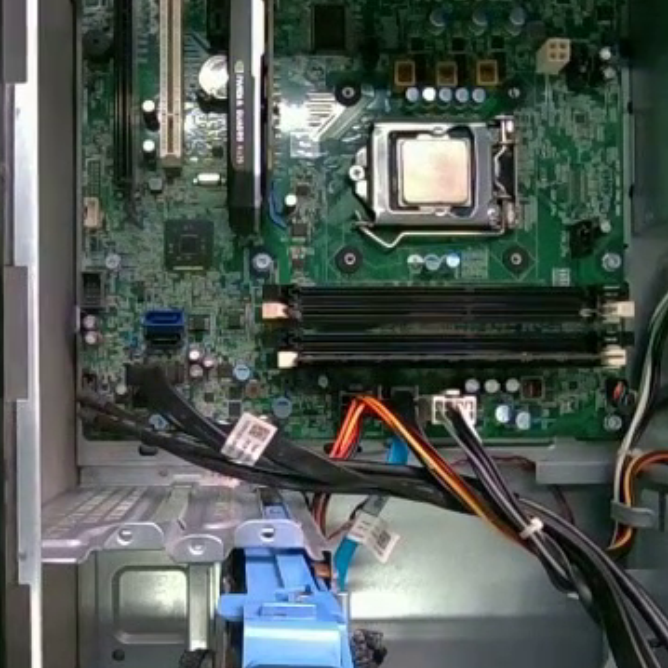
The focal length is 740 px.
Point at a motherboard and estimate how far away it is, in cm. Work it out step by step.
Position in the image: (352, 140)
Opposite edges: (82, 188), (624, 188)
Apparent size = 624 - 82 = 542 px
Physical size ≈ 24.4 cm
Depth = focal length · physical size / apparent size = 740 · 24.4 / 542 = 33.3 cm
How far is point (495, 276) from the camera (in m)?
0.329
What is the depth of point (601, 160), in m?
0.330
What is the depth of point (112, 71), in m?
0.326
